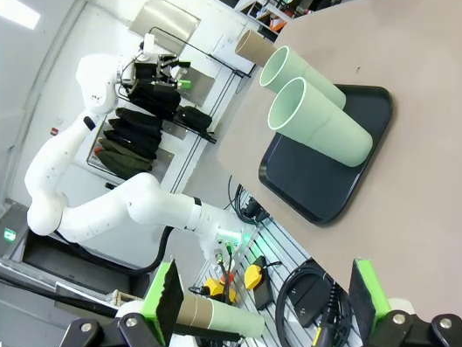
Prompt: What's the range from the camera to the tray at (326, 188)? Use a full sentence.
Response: From the viewpoint of this photo, the tray at (326, 188) is 55.5 centimeters away.

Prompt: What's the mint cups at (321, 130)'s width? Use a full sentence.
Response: The width across the mint cups at (321, 130) works out to 7.6 centimeters.

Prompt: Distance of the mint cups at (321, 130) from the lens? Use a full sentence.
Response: Relative to the camera, the mint cups at (321, 130) sits at a depth of 44.2 centimeters.

